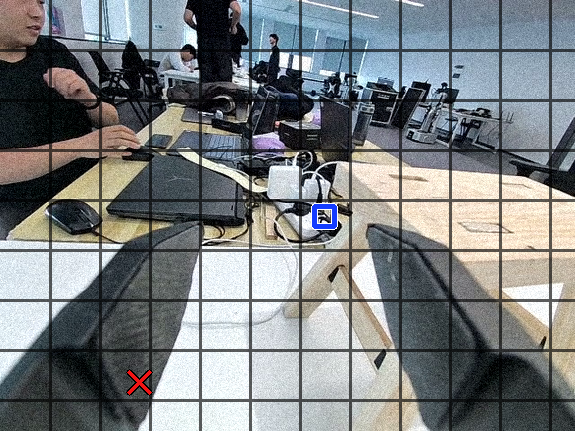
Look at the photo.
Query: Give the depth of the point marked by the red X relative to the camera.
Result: About 6.3 centimetres.
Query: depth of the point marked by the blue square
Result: About 58.8 centimetres.
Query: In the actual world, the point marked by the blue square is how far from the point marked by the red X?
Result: About 54.0 centimetres.
